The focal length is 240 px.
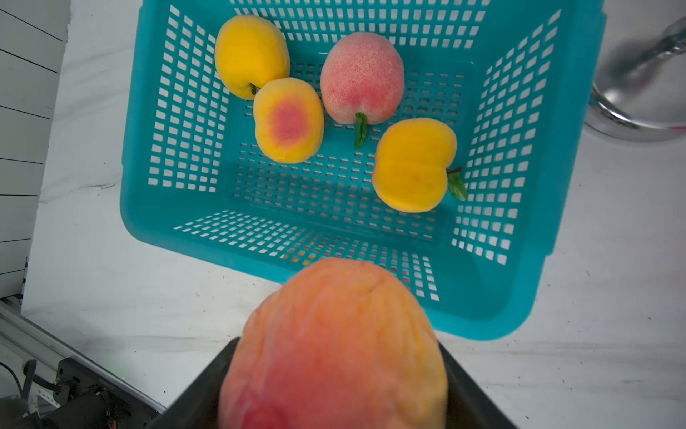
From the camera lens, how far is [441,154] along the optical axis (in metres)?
0.197

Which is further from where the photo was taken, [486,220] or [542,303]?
[542,303]

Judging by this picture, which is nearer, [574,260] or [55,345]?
[574,260]

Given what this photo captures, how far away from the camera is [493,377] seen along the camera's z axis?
253mm

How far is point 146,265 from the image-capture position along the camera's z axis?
1.177 ft

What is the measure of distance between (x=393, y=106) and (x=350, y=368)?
21.8cm

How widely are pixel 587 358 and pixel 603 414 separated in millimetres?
50

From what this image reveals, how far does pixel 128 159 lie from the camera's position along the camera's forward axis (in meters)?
0.231

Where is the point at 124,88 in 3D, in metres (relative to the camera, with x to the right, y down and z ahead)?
(-0.321, -0.180, 0.367)

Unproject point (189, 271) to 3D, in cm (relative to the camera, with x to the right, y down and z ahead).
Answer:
(-20.5, 7.5, 34.1)

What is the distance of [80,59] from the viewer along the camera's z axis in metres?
0.388

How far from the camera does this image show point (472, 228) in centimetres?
21.5

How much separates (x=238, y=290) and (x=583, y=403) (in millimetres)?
391

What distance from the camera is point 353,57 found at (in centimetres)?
20.8

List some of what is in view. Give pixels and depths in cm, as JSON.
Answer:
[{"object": "blushed peach", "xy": [334, 353], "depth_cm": 6.2}]

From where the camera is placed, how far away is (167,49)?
23.8 centimetres

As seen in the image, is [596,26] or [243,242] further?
[243,242]

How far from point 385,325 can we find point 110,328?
49.6 centimetres
